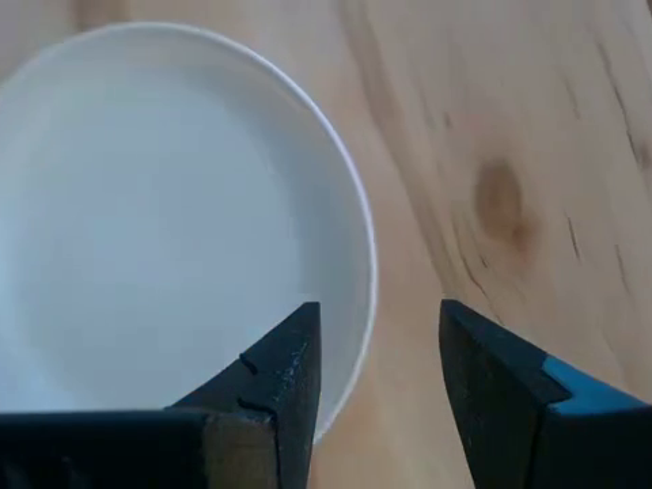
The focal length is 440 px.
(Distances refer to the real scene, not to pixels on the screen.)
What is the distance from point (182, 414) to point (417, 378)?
0.15 m

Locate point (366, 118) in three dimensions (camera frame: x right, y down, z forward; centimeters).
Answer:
(1.5, -4.8, 16.8)

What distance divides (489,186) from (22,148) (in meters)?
0.20

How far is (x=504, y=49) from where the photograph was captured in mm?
155

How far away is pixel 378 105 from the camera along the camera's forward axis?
166 millimetres

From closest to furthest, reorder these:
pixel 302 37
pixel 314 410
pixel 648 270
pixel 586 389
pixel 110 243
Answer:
pixel 586 389 → pixel 314 410 → pixel 648 270 → pixel 302 37 → pixel 110 243

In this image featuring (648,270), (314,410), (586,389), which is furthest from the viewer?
(648,270)

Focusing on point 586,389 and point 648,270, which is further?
point 648,270

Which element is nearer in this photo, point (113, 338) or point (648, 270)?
point (648, 270)

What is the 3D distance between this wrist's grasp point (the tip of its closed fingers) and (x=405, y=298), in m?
0.06

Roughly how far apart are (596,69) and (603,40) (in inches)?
0.40

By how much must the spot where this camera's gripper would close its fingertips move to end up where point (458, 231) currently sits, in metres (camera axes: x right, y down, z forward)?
(0.035, -0.023, 0.053)

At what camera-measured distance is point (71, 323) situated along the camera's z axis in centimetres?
20.2

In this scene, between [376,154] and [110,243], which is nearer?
[376,154]

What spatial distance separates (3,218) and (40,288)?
0.114ft

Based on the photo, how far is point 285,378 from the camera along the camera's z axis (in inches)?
2.63

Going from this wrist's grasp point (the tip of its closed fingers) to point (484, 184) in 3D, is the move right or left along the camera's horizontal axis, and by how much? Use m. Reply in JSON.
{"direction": "right", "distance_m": 0.044}

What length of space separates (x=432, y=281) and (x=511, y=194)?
43 millimetres

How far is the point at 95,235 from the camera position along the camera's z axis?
0.647 feet

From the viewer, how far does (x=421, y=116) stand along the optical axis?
0.16 metres

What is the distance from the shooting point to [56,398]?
0.20 metres

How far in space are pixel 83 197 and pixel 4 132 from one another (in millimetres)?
40

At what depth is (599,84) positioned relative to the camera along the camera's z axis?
14.8cm

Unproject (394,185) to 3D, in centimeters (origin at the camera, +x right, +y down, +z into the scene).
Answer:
(2.6, -2.2, 16.7)

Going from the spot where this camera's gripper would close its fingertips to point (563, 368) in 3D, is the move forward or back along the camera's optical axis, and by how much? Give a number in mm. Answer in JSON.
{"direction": "back", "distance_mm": 39}

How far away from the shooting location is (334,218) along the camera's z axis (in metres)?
0.17

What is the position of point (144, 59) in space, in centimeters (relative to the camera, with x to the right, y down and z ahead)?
(-7.4, -7.6, 18.2)
